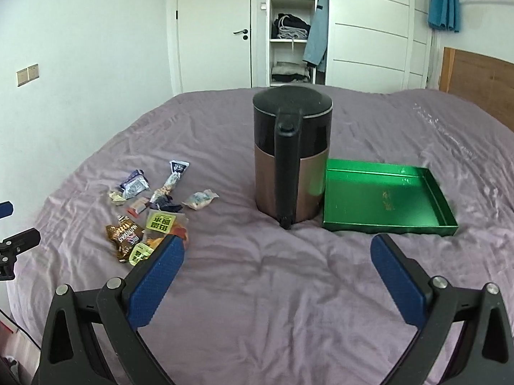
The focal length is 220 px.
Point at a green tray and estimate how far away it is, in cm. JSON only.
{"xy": [367, 196], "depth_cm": 46.9}
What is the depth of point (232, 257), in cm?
32.5
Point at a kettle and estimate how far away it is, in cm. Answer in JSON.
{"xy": [293, 117], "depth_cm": 28.1}
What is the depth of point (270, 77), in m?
1.65
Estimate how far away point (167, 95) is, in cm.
211.0
